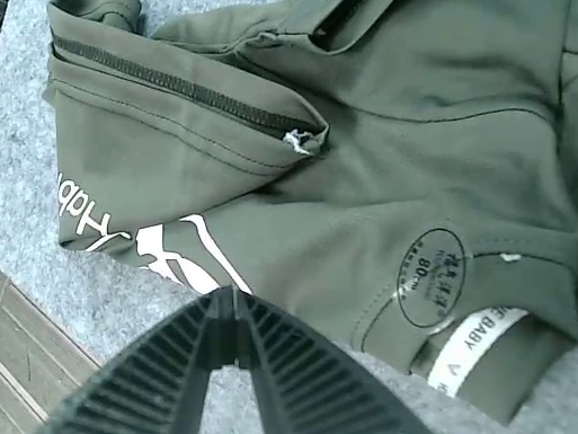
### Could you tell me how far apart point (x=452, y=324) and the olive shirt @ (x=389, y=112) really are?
0.085 m

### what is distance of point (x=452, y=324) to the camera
0.162 m

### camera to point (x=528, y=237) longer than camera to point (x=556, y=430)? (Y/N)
N

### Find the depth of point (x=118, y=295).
0.273 m

